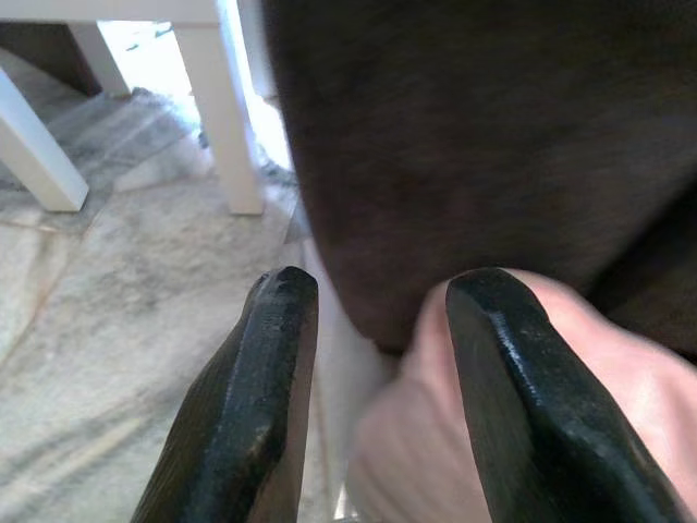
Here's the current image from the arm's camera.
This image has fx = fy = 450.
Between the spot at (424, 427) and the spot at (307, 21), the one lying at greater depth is the spot at (424, 427).
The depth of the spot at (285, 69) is 20.7 centimetres.
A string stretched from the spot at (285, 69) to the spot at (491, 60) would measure 9.3 centimetres.
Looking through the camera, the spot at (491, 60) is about 17.8 centimetres away.
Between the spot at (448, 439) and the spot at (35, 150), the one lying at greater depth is the spot at (35, 150).
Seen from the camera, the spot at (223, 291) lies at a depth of 62.8 centimetres.
